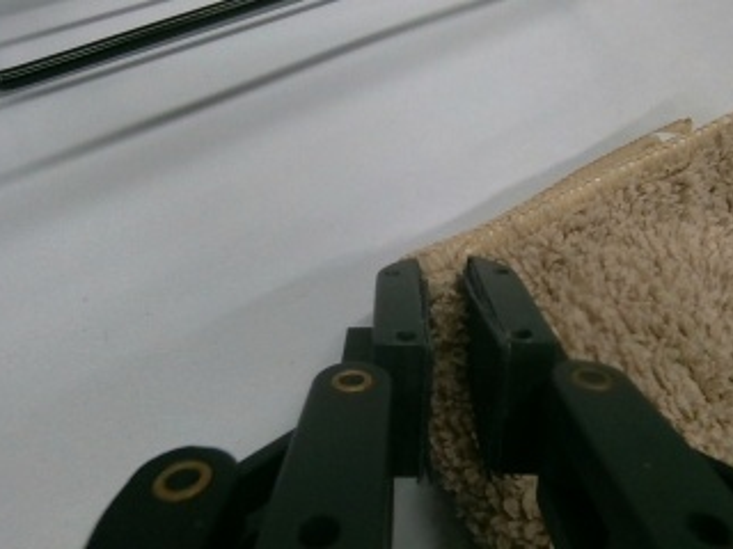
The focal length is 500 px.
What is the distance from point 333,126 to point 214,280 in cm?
5.3

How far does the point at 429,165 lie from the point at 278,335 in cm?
6.0

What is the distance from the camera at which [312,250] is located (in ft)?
0.391

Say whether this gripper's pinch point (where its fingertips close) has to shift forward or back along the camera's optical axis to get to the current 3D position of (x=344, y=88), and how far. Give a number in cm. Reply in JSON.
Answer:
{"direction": "forward", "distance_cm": 2.7}

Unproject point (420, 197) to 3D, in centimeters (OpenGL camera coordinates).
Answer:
(1.4, 2.0, -12.9)

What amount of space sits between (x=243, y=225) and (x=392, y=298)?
52 millimetres

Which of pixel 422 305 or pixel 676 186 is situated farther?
pixel 676 186

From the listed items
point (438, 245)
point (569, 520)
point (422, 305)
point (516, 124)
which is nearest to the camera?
point (569, 520)

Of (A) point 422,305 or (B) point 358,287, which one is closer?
(A) point 422,305

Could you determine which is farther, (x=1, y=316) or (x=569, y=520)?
(x=1, y=316)

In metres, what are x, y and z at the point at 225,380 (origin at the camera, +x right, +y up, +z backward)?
(-0.029, -0.022, -0.105)

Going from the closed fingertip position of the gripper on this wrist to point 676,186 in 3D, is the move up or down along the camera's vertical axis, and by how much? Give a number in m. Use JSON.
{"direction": "up", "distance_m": 0.027}

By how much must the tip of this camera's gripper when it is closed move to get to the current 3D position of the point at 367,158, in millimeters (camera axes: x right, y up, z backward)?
(-15, 38, -19)

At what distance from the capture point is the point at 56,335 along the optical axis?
4.13 inches

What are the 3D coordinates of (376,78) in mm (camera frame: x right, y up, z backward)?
(3, 56, -143)

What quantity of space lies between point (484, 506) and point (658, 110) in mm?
138

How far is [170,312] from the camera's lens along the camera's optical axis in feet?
0.359

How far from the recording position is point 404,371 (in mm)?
70

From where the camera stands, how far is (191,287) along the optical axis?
0.112 m

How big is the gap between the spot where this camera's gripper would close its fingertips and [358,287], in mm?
18

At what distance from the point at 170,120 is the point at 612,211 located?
0.354 feet

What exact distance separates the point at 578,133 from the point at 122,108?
12.6 cm

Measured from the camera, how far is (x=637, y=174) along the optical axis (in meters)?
0.103

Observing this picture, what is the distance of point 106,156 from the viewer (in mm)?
122

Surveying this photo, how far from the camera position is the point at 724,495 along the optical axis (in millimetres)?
46

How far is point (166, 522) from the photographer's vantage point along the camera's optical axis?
52mm

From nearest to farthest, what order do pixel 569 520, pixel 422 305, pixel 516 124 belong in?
1. pixel 569 520
2. pixel 422 305
3. pixel 516 124
